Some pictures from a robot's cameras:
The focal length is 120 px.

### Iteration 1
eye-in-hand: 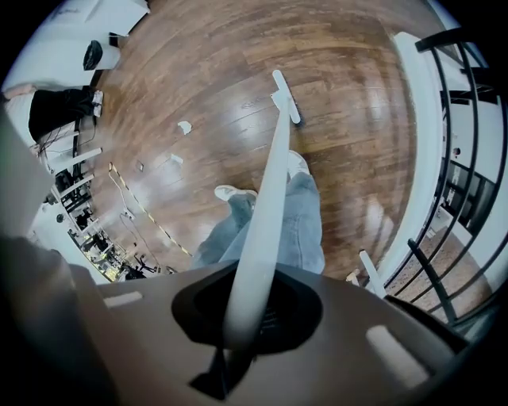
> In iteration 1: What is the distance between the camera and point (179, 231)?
Close to 107.8 centimeters.
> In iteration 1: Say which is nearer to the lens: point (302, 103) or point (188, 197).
Point (302, 103) is closest.

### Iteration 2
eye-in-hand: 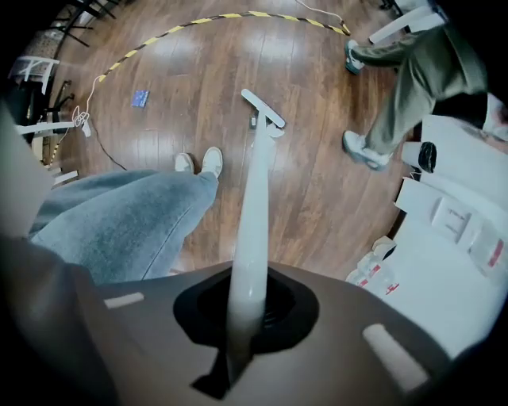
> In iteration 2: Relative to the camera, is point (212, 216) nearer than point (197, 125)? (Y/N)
N
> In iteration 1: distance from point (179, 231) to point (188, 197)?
Around 48.7 centimeters.
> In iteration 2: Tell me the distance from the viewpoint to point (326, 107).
Roughly 49.6 centimeters.
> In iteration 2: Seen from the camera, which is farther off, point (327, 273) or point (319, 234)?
Point (327, 273) is further away.
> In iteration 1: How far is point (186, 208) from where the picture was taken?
Close to 89.2 centimeters.
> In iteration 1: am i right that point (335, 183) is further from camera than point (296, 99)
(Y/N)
Y
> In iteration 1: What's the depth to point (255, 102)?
Approximately 47.1 centimeters.
